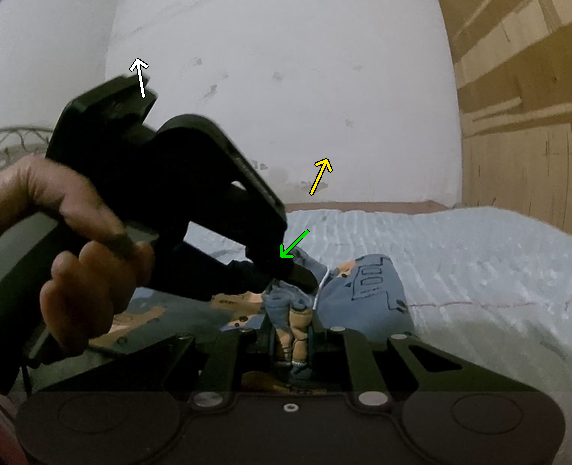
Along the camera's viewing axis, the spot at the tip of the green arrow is 0.18 meters out.
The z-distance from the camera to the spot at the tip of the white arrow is 1.54 meters.
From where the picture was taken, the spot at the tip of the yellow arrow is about 1.45 meters away.
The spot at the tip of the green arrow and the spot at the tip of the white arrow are 2.15 meters apart.
